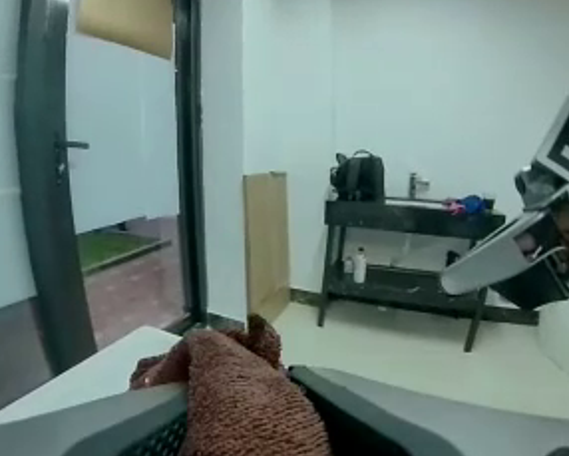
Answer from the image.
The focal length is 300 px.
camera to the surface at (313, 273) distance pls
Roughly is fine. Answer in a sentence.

The surface at (313, 273) sits about 2.1 metres away.

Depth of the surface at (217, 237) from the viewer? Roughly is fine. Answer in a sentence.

It's 1.6 metres away.

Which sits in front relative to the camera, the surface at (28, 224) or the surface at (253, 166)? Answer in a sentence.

That's the surface at (28, 224).

